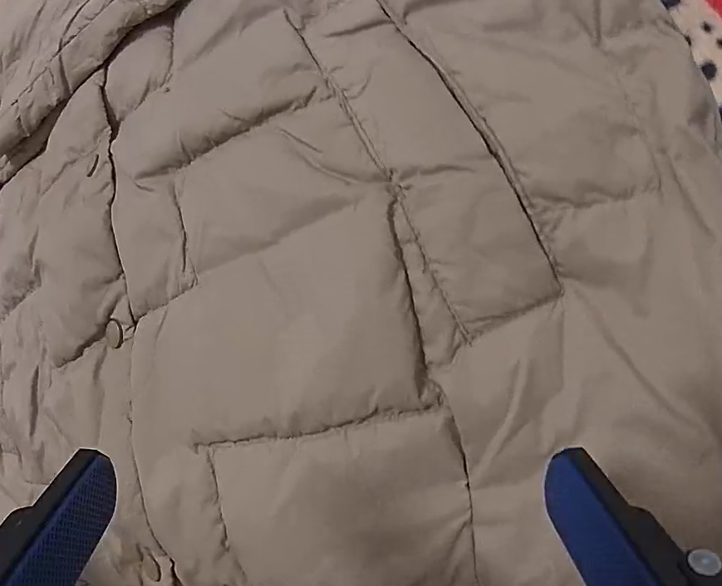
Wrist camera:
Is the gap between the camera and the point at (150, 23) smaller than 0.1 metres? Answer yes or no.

no

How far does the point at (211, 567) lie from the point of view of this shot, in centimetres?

The depth is 19.2 centimetres.

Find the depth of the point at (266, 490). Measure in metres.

Maybe 0.182 metres.

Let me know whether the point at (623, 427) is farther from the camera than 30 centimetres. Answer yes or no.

no

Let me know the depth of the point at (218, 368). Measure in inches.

Approximately 7.8 inches.

